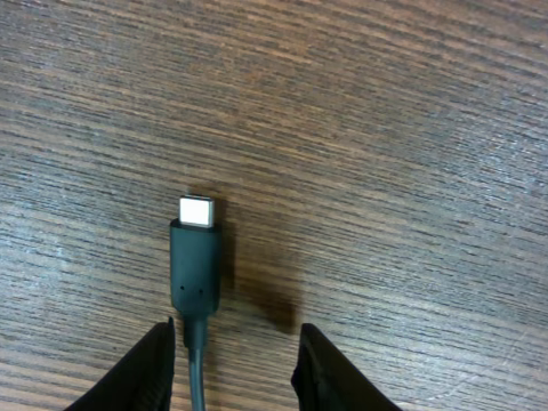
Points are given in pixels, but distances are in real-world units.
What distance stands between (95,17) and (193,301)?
0.216 feet

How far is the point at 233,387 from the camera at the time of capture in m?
0.108

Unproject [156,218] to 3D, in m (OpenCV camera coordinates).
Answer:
(-0.028, 0.003, 0.087)

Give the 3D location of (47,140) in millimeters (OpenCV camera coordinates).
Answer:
(-51, -15, 79)

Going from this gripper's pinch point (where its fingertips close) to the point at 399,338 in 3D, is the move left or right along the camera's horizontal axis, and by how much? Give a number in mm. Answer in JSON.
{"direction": "right", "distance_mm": 44}

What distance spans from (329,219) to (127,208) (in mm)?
48

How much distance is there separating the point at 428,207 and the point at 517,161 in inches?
0.82

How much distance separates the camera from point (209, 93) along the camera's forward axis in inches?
3.04

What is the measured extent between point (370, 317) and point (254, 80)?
0.068m

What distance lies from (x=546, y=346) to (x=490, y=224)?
0.141 feet

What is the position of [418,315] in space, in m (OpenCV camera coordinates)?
(0.038, 0.029, 0.102)

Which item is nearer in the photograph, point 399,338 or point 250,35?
point 250,35

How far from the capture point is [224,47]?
74mm

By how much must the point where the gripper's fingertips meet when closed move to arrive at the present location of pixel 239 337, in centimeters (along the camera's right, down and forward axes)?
(0.0, 0.2, 0.7)

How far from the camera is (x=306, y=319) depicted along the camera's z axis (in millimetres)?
100

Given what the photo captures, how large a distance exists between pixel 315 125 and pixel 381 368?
72 mm

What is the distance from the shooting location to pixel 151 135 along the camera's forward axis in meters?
0.080

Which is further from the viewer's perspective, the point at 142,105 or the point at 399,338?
the point at 399,338

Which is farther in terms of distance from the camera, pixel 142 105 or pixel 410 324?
pixel 410 324

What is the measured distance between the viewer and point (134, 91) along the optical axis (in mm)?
76

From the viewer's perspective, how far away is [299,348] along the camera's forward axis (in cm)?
9.2

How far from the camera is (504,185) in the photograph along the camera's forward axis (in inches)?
3.50

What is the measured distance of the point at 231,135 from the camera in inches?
3.18

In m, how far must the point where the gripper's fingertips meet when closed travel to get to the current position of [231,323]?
0.006
